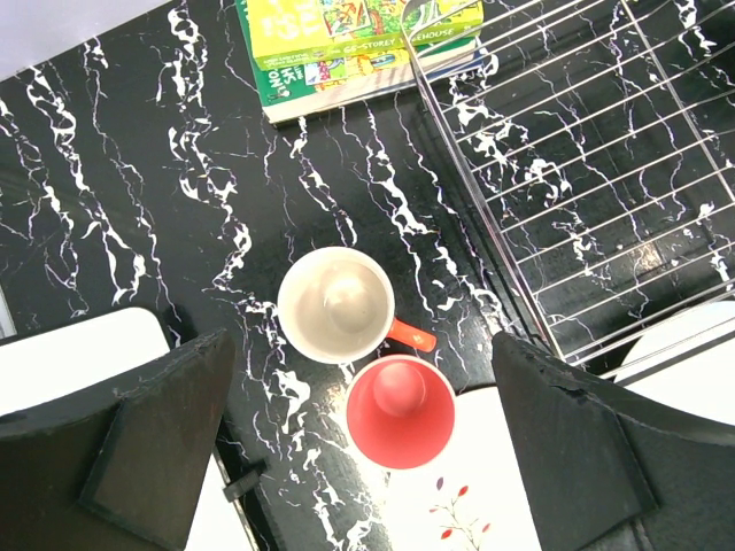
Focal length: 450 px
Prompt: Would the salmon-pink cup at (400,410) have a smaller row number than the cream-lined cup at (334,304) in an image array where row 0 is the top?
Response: no

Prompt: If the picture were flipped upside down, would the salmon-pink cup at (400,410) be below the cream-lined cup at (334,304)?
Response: no

